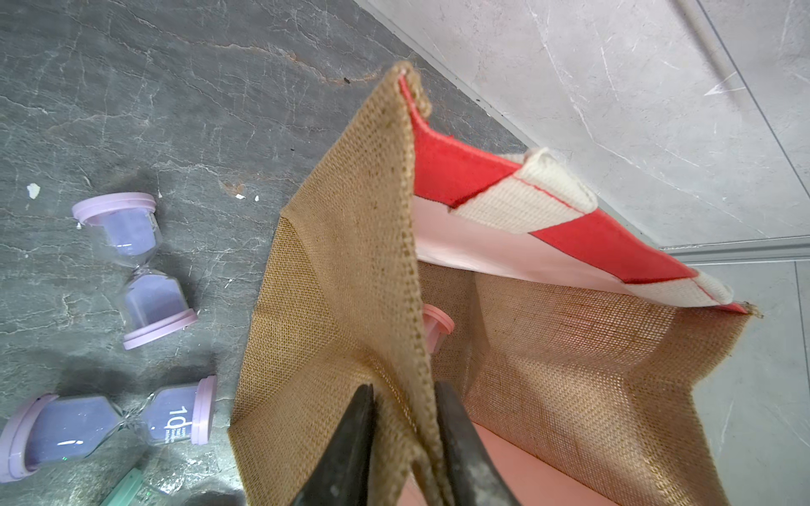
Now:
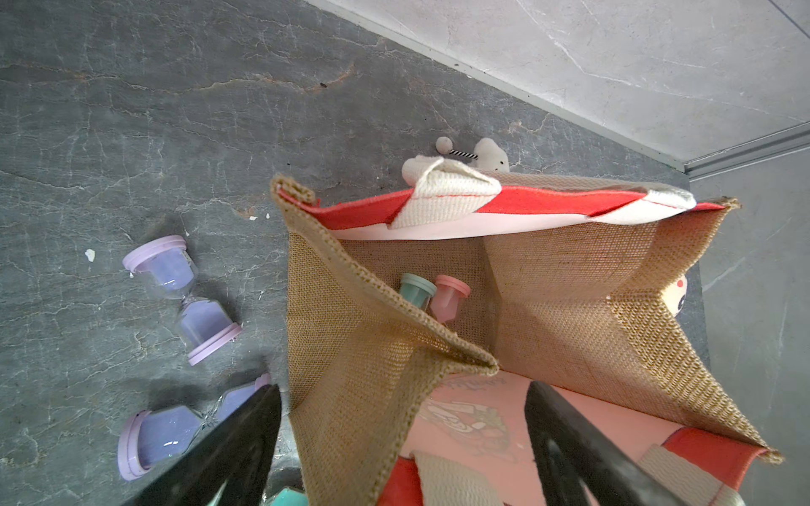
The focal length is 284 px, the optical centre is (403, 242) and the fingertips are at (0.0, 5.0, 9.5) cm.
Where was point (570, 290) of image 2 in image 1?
[574, 356]
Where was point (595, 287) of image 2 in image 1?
[605, 360]
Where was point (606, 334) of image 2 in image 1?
[609, 414]
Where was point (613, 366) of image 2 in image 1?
[607, 450]
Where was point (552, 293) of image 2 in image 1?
[551, 354]
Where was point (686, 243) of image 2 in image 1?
[708, 340]
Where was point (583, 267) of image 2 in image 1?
[588, 335]
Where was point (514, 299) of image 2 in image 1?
[504, 349]
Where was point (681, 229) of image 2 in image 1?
[702, 323]
